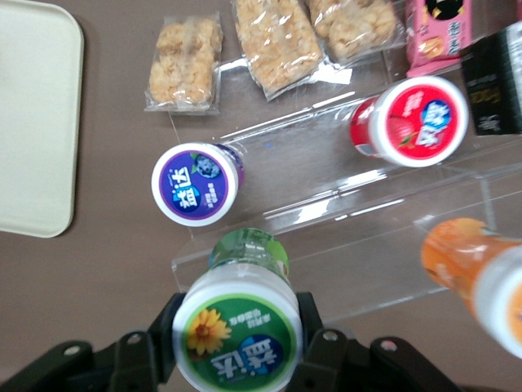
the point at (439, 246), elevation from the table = 167mm
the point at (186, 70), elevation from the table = 54mm
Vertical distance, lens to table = 369mm
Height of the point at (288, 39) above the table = 46mm
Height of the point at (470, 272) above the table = 206mm
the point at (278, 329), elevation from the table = 256mm
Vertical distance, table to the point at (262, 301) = 255mm
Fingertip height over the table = 224mm
